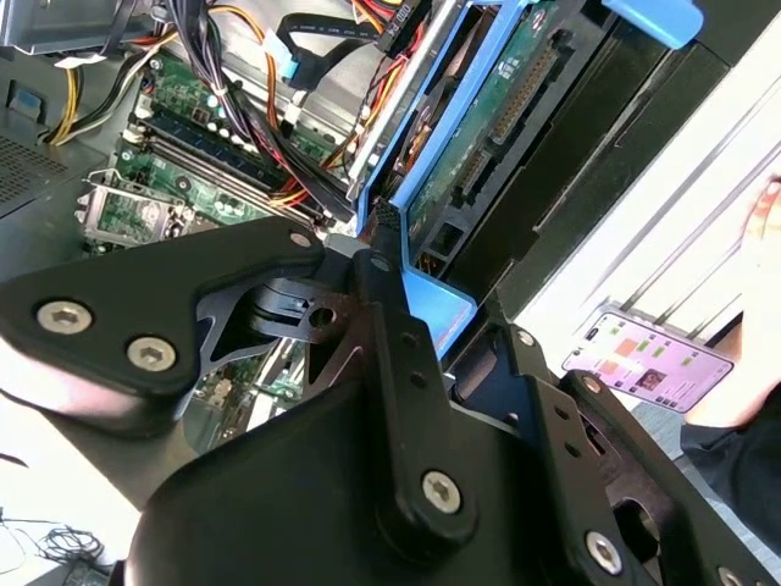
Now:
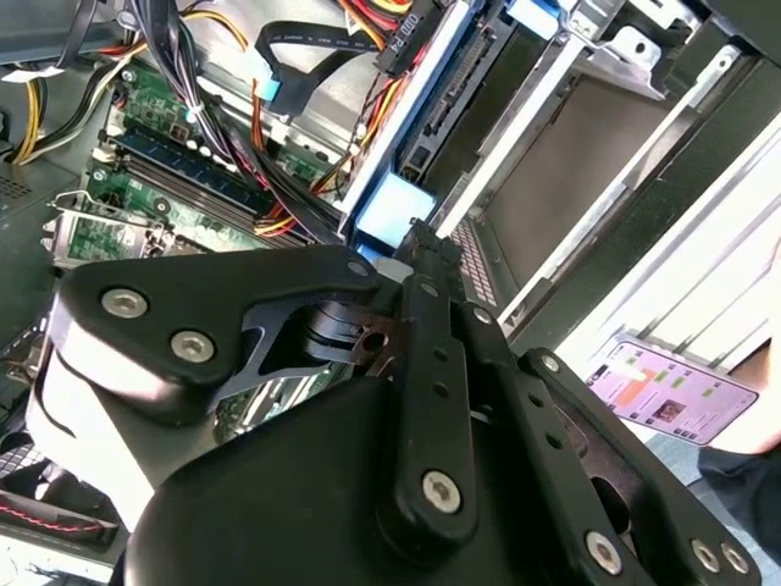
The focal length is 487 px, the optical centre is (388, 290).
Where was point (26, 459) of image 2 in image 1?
hidden
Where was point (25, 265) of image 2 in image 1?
[57, 238]
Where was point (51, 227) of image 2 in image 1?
[85, 201]
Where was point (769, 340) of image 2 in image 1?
[741, 313]
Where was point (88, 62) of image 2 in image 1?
[119, 52]
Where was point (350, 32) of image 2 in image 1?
[357, 22]
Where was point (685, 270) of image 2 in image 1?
[663, 246]
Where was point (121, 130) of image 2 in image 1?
[149, 113]
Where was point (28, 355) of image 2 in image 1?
hidden
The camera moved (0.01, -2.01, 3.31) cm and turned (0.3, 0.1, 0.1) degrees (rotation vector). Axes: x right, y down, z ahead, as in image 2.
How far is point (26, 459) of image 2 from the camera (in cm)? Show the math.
In image 1: hidden, so can't triangulate
Estimated depth: about 30.6 cm
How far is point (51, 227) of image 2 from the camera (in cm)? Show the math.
In image 1: (85, 201)
Lens distortion: small
With the camera's turn undone = (85, 201) rotated by (-0.3, -0.1, -0.1) degrees = (84, 204)
Parallax in x = 84 - 51 = 33 px
Pixels from centre = 84 - 388 = -304 px
Depth = (focal length * move right - pixels from centre * move ahead) / parallax = (487 * 0.01 - (-304) * 3.31) / 33 = (4.87 - (-1006.24)) / 33 = 1011.11 / 33 = 30.6 cm
